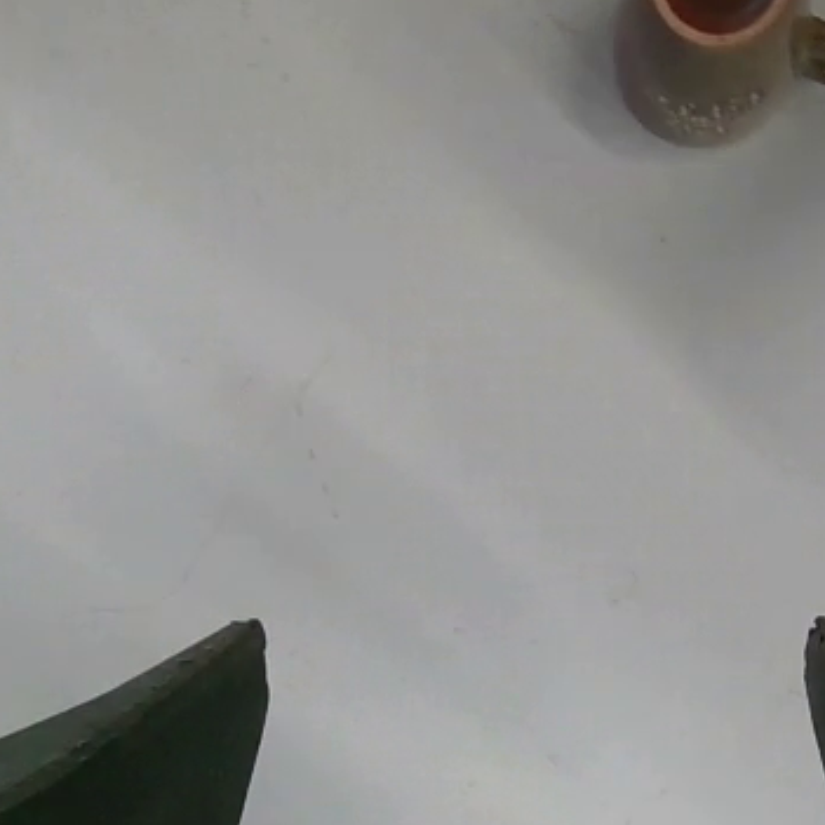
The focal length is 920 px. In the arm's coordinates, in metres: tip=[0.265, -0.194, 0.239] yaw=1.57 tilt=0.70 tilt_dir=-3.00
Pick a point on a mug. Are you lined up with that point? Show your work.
Mug: pixel (713, 31)
Going straight down, the gripper lands at: (607, 467)
Gap right in the picture: about 0.033 m
Gap up in the picture: about 0.136 m
Picture right, in the arm's axes = (cos(yaw), sin(yaw)) = (cos(1.57), sin(1.57)) = (0.001, 1.000)
Picture up, in the arm's axes = (-sin(yaw), cos(yaw)) = (-1.000, 0.001)
Move = gap right * picture right + gap up * picture up = 0.033 * (0.001, 1.000) + 0.136 * (-1.000, 0.001) = (-0.136, 0.033) m
New position = tip + move = (0.265, -0.194) + (-0.136, 0.033) = (0.129, -0.161) m
Length of the move = sqrt((-0.136)^2 + 0.033^2) = 0.140 m
Lined up (within 0.02 m)? 0.140 >= 0.02, so no
